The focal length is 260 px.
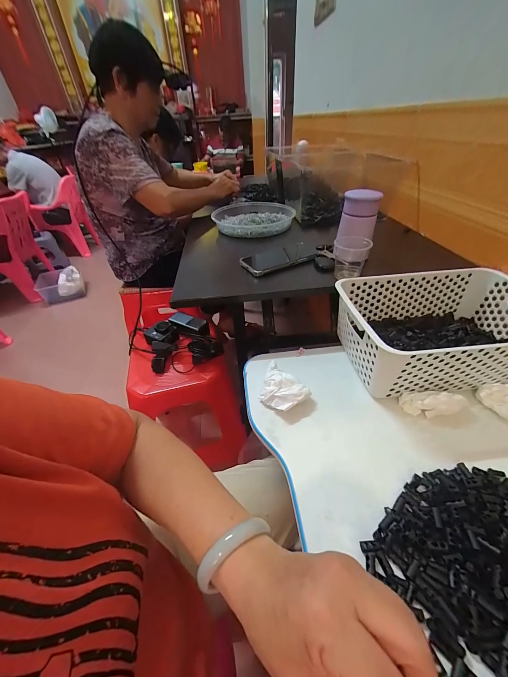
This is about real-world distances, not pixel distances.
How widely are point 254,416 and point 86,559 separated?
0.24 metres

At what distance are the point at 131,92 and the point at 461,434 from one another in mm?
1303

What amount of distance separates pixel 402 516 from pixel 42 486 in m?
0.34

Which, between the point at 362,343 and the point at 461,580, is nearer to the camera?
the point at 461,580

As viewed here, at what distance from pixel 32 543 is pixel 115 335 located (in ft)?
7.60

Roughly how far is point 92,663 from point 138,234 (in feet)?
3.36

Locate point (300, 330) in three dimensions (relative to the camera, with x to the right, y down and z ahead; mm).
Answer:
(130, -22, 731)

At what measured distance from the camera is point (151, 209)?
82.9 centimetres

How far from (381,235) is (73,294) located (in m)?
2.37

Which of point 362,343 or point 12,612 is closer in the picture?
point 12,612

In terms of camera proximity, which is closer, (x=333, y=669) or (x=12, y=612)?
(x=333, y=669)

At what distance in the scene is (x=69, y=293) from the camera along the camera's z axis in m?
2.17

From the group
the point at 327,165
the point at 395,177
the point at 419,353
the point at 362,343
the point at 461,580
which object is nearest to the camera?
the point at 461,580

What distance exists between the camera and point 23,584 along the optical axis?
6.31 inches

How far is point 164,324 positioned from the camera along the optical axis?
79.7 centimetres

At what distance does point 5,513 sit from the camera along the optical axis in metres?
0.17

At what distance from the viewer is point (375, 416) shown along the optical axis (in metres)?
0.38

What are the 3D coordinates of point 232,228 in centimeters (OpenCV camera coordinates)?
(-5.8, -29.4, 69.1)

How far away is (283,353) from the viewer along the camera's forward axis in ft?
1.61

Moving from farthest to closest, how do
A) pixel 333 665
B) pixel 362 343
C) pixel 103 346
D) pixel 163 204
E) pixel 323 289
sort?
pixel 103 346, pixel 163 204, pixel 323 289, pixel 362 343, pixel 333 665

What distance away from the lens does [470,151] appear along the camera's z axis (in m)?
0.54

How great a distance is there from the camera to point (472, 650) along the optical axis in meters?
0.21

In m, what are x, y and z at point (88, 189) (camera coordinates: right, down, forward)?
(-0.559, -0.504, 0.876)
